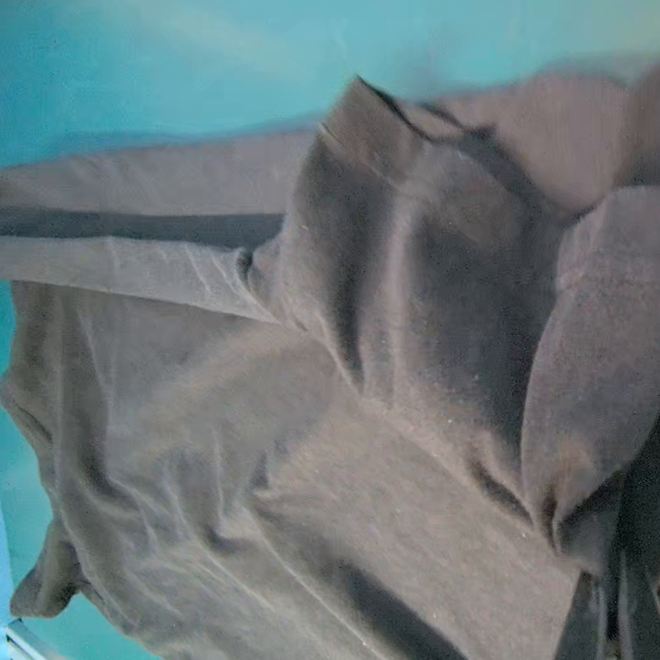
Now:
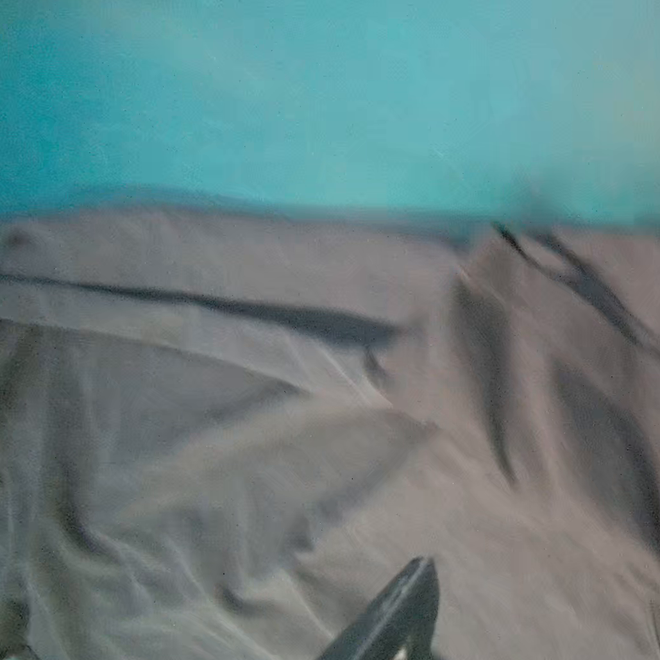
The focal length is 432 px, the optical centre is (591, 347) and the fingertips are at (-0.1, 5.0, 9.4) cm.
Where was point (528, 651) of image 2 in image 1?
[474, 590]
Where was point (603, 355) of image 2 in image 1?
[486, 208]
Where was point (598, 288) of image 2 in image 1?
[491, 150]
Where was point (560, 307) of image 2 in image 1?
[440, 162]
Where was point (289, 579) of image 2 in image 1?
[251, 516]
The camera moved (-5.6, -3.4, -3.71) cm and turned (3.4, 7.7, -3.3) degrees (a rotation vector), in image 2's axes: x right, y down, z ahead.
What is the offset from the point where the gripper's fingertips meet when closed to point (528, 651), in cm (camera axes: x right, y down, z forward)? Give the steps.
In image 1: (474, 590)
Lens distortion: small
Corrected for the turn = (474, 590) rotated by (-3.4, -7.7, 3.3) degrees = (387, 629)
Shift in x = 387 - 528 = -141 px
Pixels from centre = 387 - 591 = -204 px
Depth = (focal length · move right - pixels from centre · move ahead) / shift = (432 · (-5.6) - (-204) · (-3.71)) / (-141) = (-2419.2 - 756.84) / (-141) = -3176.04 / (-141) = 22.5 cm
Right of the camera ≈ -3.3 cm
Down from the camera ≈ 14.9 cm
From the fingertips = (right, down, depth) - fingertips = (-3.3, 14.9, 22.5) - (-0.1, 5.0, 9.4) = (-3.2, 9.9, 13.1) cm
Is that point where the fingertips would close? no
